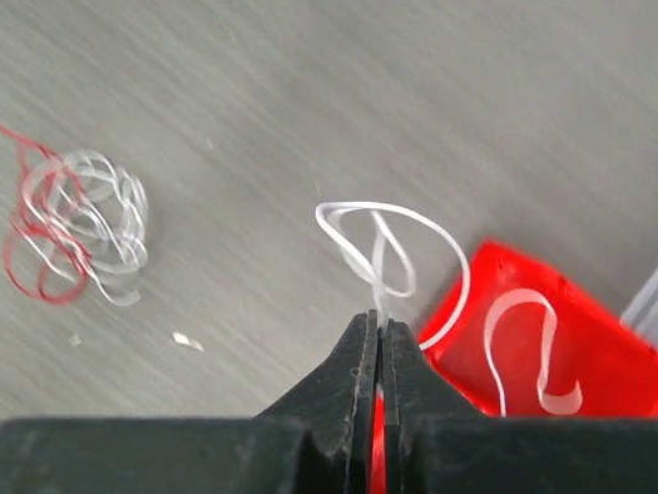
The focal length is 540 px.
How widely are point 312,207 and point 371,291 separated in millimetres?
87

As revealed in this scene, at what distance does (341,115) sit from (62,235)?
9.81 inches

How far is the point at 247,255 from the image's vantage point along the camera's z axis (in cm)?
46.5

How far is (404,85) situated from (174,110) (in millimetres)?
194

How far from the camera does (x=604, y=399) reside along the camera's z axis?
43.1 centimetres

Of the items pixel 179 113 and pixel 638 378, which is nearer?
pixel 638 378

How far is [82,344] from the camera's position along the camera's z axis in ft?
1.520

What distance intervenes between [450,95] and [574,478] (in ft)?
1.550

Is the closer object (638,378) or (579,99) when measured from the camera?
(638,378)

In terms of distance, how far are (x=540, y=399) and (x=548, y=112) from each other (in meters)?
0.254

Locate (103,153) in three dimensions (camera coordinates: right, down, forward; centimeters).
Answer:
(-18.2, -7.6, 46.9)

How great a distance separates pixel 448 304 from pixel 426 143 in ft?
0.462

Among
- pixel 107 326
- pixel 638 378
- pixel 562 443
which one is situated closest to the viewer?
pixel 562 443

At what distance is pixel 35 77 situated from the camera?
47.1 cm

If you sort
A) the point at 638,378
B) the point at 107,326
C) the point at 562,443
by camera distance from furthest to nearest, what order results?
the point at 107,326
the point at 638,378
the point at 562,443

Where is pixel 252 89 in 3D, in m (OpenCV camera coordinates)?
(-0.062, -0.132, 0.470)

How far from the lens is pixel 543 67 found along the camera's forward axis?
47.1cm

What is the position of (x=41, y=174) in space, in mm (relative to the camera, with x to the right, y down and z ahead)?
(-230, -58, 468)

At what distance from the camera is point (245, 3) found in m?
0.473

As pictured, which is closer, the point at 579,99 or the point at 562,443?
the point at 562,443

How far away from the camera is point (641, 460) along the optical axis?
0.030 meters

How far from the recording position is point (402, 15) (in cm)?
47.2

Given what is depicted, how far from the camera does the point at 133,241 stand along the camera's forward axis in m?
0.466
